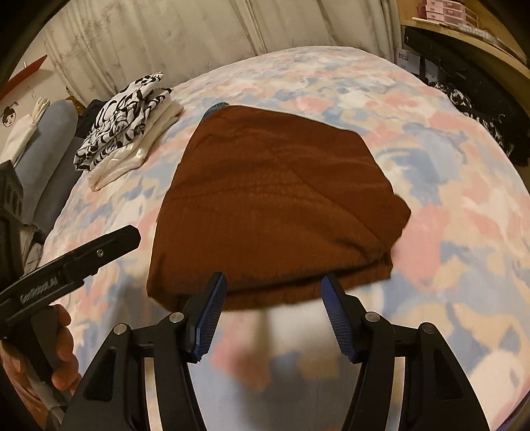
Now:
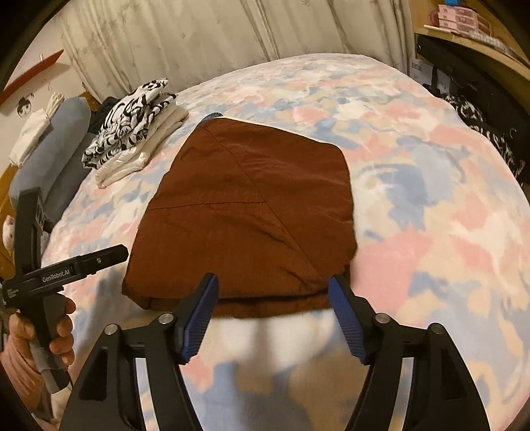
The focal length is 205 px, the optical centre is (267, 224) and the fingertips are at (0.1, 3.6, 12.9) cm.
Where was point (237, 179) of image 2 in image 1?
[269, 162]
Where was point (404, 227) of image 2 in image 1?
[425, 203]
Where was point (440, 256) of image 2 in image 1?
[458, 227]
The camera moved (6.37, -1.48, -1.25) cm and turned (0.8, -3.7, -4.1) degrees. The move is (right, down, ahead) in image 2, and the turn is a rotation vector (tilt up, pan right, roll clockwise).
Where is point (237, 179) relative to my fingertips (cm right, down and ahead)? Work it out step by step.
Same point in image 1: (269, 162)
Lens distortion: small
With the camera's turn undone = (269, 162) rotated by (-0.8, 3.7, 4.1) degrees = (287, 166)
Parallax in x = 287 − 237 = 50 px
Pixels from centre = 287 − 267 = 20 px
Depth = (focal length × move right − pixels from centre × move ahead) / parallax = (205 × 6.37 − 20 × (-1.25)) / 50 = (1305.85 − (-25)) / 50 = 1330.85 / 50 = 26.6 cm
Right of the camera ≈ -4.1 cm
Down from the camera ≈ -6.1 cm
From the fingertips = (right, down, depth) − fingertips = (-4.1, -6.1, 26.6) − (0.1, 3.6, 12.9) = (-4.2, -9.7, 13.7) cm
Would the fingertips close on that exact spot? no
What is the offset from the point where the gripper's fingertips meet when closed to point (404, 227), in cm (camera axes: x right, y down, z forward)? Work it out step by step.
Same point in image 1: (425, 203)
Lens distortion: too large to triangulate
Depth ≈ 23.3 cm
Right of the camera ≈ 18.6 cm
Down from the camera ≈ 0.4 cm
From the fingertips = (right, down, depth) − fingertips = (18.6, 0.4, 23.3) − (0.1, 3.6, 12.9) = (18.5, -3.2, 10.4) cm
Would the fingertips close on that exact spot? no
